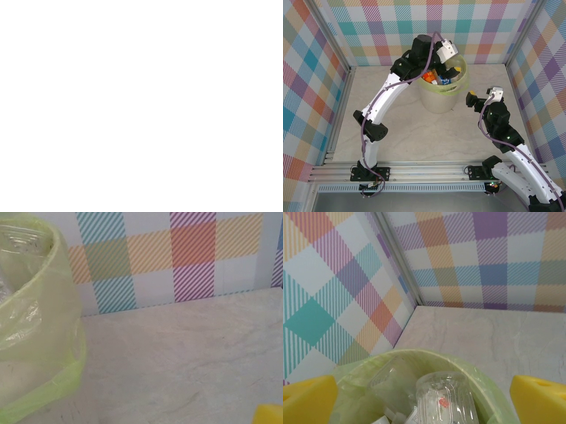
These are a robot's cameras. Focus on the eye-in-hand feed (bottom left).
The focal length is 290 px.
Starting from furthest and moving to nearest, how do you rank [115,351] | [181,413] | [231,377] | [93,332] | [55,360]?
[93,332]
[115,351]
[231,377]
[181,413]
[55,360]

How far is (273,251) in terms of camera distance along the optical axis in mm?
639

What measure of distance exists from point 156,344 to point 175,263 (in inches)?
7.10

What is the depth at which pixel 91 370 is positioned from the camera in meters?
0.529

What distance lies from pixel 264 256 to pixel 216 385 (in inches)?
12.48

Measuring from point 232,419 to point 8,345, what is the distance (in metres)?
0.356

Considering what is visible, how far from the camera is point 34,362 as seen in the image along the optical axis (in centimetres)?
19.7

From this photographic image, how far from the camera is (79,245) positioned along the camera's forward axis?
57.4 cm

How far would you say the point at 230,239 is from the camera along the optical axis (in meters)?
0.609

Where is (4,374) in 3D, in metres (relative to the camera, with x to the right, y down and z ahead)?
(-0.090, 0.038, 0.183)

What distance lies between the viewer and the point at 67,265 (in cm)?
23.4

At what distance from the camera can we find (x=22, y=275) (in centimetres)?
34.3

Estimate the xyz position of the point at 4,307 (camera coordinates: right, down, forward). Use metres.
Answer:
(-0.087, -0.007, 0.176)

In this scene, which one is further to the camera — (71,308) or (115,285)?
(115,285)

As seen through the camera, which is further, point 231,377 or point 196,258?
point 196,258

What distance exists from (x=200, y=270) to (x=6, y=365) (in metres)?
0.528

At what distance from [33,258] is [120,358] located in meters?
0.285

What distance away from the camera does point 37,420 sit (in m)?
0.245

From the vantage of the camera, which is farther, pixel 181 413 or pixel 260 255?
pixel 260 255

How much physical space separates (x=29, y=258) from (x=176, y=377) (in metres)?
0.310

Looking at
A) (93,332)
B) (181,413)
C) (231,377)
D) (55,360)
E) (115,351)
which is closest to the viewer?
(55,360)

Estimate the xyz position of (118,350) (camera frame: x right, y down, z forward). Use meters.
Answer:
(-0.046, 0.063, 0.563)

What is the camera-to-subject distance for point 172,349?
0.554 meters
